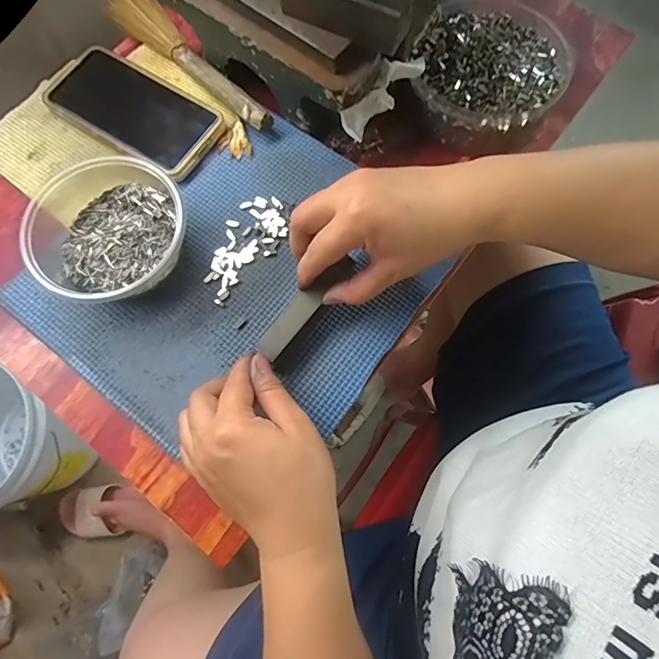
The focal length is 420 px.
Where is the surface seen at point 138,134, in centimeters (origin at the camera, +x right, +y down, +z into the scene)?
(-16.6, -16.9, 37.1)

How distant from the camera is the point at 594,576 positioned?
0.171 m

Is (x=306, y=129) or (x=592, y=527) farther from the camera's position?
(x=306, y=129)

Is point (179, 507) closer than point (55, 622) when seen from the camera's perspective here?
Yes

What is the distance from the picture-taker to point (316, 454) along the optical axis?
0.248 m

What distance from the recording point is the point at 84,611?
847 millimetres

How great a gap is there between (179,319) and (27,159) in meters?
0.214

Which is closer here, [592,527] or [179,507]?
[592,527]

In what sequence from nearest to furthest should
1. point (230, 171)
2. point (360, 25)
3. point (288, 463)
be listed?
point (288, 463) < point (360, 25) < point (230, 171)

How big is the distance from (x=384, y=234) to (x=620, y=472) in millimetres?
168

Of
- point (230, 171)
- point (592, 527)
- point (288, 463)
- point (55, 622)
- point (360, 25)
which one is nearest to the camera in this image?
point (592, 527)

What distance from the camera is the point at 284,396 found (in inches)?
10.77

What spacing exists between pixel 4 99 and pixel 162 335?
0.446 metres

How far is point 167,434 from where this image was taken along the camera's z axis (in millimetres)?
306

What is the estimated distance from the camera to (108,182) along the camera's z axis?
0.341 m

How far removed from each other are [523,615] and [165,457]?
0.246 metres

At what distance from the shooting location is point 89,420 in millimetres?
319

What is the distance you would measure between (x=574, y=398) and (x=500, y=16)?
1.244 feet

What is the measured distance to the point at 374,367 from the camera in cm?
32.0

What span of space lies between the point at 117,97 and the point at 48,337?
22.1cm

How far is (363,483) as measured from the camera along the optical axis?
105.0 cm

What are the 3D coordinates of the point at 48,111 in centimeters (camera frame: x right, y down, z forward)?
(-25.9, -20.0, 39.3)

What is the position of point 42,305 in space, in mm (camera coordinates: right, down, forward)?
(-229, -18, 339)
